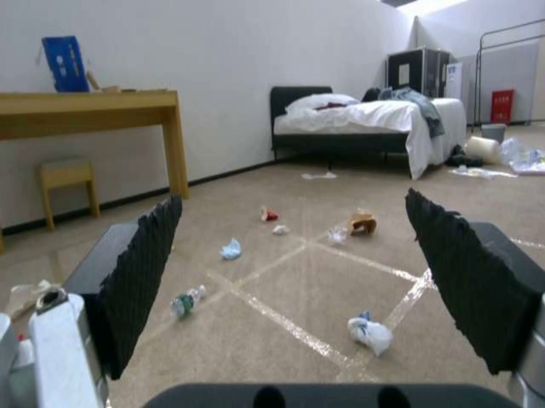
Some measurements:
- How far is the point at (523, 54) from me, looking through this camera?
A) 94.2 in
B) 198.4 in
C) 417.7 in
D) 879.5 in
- B
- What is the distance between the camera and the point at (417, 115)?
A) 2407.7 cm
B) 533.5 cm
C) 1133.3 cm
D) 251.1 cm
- D
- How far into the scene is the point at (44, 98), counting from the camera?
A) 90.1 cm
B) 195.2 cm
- B
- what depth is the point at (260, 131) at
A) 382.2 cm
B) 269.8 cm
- A
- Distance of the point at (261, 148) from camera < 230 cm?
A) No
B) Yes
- A
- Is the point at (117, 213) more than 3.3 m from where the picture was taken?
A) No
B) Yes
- A
